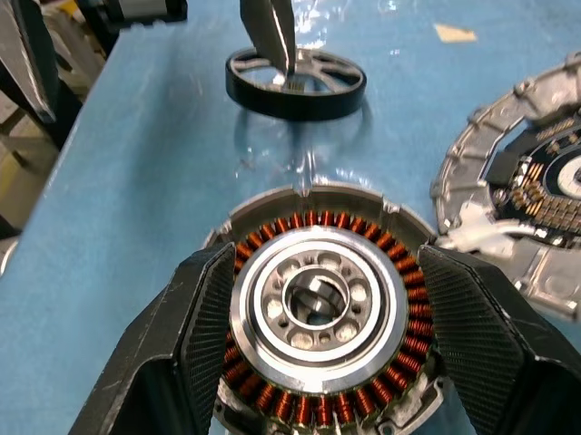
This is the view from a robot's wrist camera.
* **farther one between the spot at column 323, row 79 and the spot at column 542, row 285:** The spot at column 323, row 79
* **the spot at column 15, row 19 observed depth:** 101mm
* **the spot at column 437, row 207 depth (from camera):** 132mm
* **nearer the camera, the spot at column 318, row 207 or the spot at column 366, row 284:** The spot at column 366, row 284
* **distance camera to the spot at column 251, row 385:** 110mm
